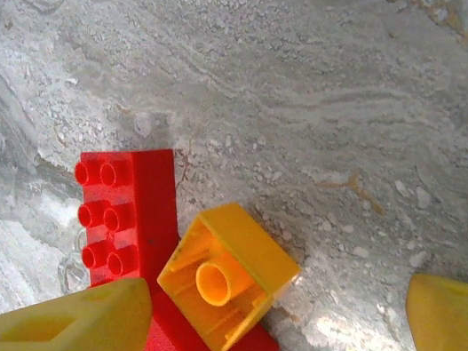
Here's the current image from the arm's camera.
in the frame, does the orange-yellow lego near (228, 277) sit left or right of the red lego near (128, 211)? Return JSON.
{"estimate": "right"}
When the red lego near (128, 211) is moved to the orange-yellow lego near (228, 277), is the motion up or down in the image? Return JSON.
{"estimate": "down"}
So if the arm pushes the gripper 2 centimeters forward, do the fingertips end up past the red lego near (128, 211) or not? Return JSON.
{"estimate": false}
